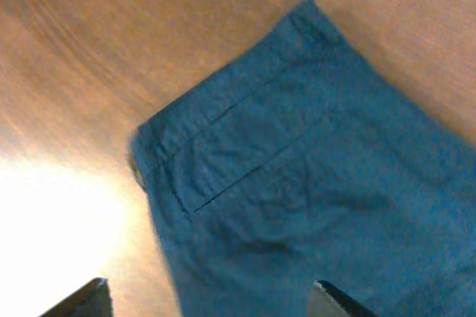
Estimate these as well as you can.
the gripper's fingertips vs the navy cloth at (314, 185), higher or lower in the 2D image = lower
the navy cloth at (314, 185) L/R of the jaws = right
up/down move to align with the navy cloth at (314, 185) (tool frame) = 5.0 cm down
